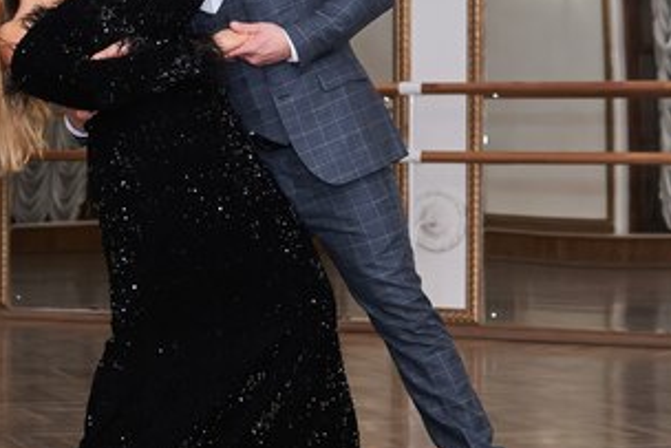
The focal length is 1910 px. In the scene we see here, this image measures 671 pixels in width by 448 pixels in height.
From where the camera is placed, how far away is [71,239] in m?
8.62

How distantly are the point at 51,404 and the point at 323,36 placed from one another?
2.54 meters

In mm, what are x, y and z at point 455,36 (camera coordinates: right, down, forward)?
(495, -772, 7864)

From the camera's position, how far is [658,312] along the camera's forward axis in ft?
25.2

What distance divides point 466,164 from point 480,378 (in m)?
1.60

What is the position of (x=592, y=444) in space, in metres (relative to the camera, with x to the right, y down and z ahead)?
(0.66, 0.57, 5.01)

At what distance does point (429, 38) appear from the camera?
311 inches

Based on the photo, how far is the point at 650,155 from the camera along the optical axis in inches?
294

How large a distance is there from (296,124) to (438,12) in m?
4.35

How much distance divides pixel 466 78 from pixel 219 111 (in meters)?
4.25

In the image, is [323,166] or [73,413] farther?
[73,413]

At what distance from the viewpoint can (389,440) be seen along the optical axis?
5066mm

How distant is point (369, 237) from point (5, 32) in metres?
0.81

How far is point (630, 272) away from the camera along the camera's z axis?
7.72 meters

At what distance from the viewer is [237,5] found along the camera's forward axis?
371cm

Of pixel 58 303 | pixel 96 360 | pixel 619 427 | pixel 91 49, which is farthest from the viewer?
pixel 58 303

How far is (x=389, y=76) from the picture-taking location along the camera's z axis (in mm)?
7962

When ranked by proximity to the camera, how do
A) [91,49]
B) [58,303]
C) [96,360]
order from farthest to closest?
[58,303], [96,360], [91,49]

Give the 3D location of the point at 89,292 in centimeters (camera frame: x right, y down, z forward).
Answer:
(-110, 31, 854)

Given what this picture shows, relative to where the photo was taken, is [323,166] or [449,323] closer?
[323,166]

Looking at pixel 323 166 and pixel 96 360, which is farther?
pixel 96 360

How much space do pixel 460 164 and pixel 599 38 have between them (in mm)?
761

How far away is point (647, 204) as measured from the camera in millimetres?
7690
